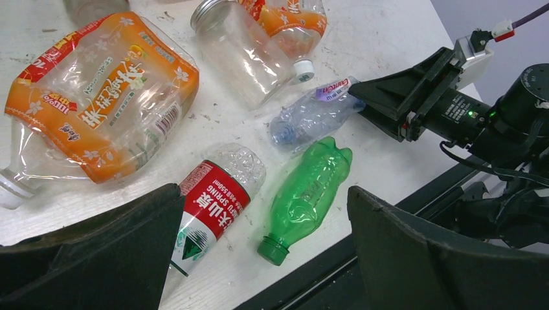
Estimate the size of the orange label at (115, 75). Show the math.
Real size ≈ 13.4 cm
Opposite edges: (59, 149), (151, 31)
Size in pixels = √((151 - 59)² + (149 - 31)²) = 150 px
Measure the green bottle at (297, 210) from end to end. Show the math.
Real size ≈ 15.3 cm
Opposite edges: (267, 260), (335, 147)
Size in pixels = √((335 - 267)² + (260 - 147)²) = 132 px
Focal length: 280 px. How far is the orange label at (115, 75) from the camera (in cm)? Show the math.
Distance = focal length × real size / size in pixels = 280 × 13.4 / 150 = 25.0 cm
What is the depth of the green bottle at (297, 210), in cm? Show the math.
Distance = focal length × real size / size in pixels = 280 × 15.3 / 132 = 32.5 cm
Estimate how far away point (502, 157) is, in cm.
30.7
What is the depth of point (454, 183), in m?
0.496
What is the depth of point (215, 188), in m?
0.260
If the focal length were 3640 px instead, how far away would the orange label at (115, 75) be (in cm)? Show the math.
Distance = focal length × real size / size in pixels = 3640 × 13.4 / 150 = 325.2 cm
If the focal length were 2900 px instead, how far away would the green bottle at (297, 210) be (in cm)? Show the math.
Distance = focal length × real size / size in pixels = 2900 × 15.3 / 132 = 336.1 cm
